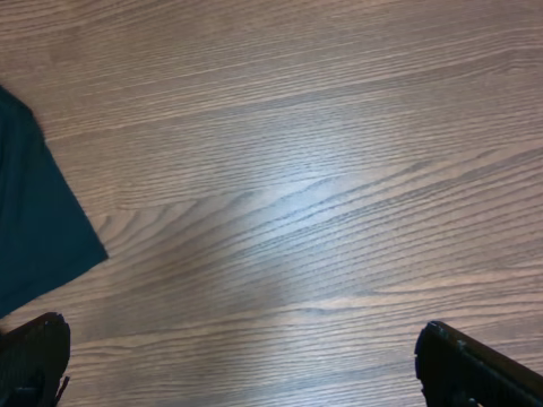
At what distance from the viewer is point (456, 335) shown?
8.5cm

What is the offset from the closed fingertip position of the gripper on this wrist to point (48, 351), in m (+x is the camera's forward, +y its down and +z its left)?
(-0.013, 0.001, 0.045)

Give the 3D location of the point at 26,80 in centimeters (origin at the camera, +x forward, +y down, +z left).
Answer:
(37.3, -13.2, 26.2)

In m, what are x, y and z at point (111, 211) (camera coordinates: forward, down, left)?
(0.366, 0.009, 0.164)

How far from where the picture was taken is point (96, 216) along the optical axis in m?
0.364

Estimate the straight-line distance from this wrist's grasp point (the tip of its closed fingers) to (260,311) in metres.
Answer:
0.281

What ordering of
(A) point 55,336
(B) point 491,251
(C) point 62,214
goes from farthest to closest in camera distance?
1. (B) point 491,251
2. (C) point 62,214
3. (A) point 55,336

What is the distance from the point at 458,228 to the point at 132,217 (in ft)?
1.092

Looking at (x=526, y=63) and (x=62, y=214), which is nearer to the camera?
(x=62, y=214)

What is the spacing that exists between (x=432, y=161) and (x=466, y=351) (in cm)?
34.6

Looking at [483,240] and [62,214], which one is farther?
[483,240]

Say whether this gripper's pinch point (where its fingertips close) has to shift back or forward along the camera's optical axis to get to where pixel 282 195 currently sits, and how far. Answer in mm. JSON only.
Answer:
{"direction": "forward", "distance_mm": 284}

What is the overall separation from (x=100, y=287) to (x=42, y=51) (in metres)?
0.261

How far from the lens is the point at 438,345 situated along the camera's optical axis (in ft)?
0.293

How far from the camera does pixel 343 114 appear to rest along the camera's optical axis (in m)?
0.391

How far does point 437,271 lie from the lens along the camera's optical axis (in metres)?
0.381

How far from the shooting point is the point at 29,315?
351mm

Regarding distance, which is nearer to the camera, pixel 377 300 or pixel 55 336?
pixel 55 336

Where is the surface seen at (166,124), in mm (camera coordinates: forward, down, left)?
(378, -82, 110)

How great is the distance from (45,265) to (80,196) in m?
0.077

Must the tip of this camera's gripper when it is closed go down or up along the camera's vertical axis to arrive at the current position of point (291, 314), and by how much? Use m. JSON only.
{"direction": "down", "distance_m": 0.077}

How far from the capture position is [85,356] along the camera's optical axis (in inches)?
13.80

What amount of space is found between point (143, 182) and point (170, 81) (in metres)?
0.111

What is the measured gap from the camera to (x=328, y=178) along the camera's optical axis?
1.259 ft

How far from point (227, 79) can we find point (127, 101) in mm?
109

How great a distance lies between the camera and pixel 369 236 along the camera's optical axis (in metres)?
0.380

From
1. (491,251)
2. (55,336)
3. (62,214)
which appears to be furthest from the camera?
(491,251)
